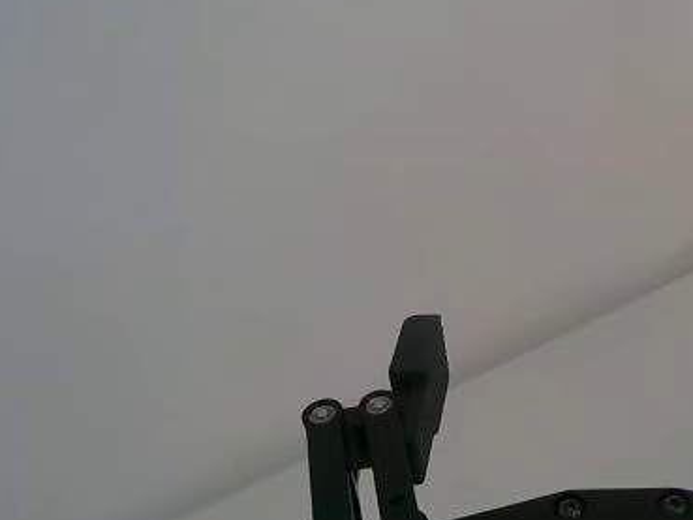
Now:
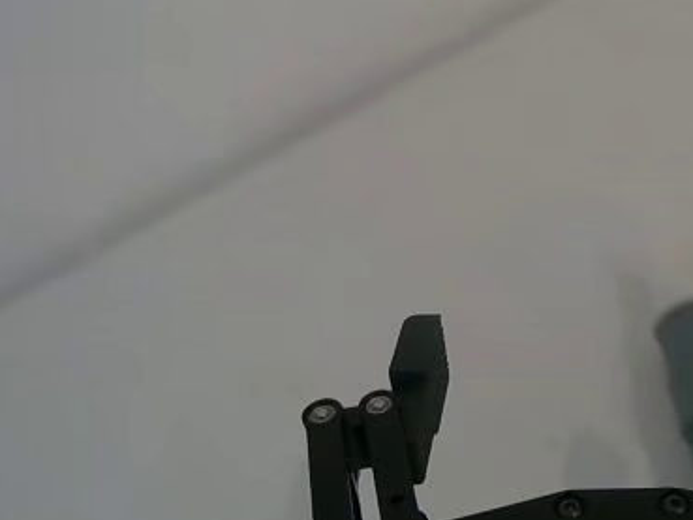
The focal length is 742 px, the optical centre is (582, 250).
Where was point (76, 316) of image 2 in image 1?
hidden
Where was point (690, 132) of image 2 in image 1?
out of view
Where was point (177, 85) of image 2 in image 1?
[431, 308]
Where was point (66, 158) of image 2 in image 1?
[340, 363]
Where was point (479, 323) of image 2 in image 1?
out of view
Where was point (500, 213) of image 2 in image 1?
out of view
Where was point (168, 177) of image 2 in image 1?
hidden
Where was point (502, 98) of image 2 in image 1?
out of view
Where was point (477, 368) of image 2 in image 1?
out of view
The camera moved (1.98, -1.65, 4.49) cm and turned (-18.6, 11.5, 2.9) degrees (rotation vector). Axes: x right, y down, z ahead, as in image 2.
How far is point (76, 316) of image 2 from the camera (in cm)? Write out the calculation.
Same point in image 1: hidden, so can't triangulate
Depth ≈ 31.2 cm
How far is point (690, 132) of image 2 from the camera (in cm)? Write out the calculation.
Same point in image 1: out of view, so can't triangulate
Depth ≈ 33.8 cm
